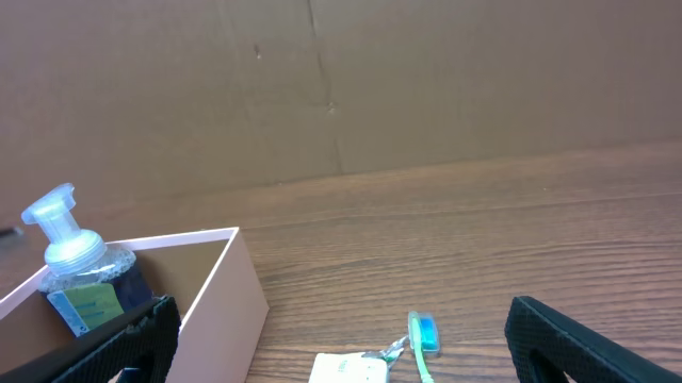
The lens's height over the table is 25.6 cm.
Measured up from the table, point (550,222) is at 0.0 cm.
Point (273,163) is 4.0 cm above the table.
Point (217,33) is 27.6 cm above the table.
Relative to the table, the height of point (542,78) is 12.4 cm.
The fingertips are 18.4 cm off the table.
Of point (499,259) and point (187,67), point (187,67) is higher.
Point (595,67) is 12.8 cm above the table.
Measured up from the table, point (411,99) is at 12.0 cm.
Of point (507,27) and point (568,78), point (507,27) is higher.
